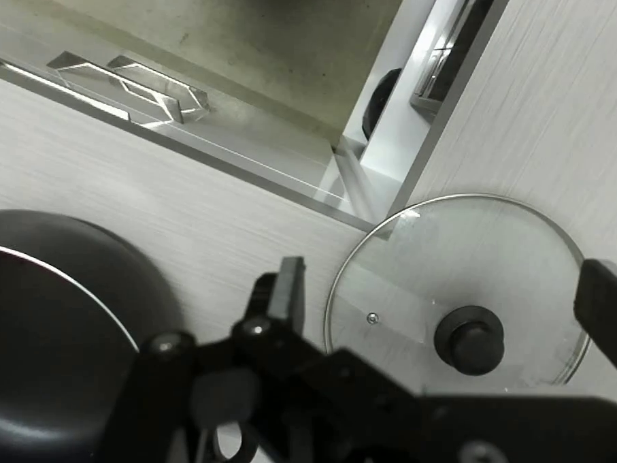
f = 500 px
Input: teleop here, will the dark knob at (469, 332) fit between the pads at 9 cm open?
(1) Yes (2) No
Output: (1) Yes
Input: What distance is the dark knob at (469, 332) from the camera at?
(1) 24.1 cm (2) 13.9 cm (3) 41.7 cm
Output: (3) 41.7 cm
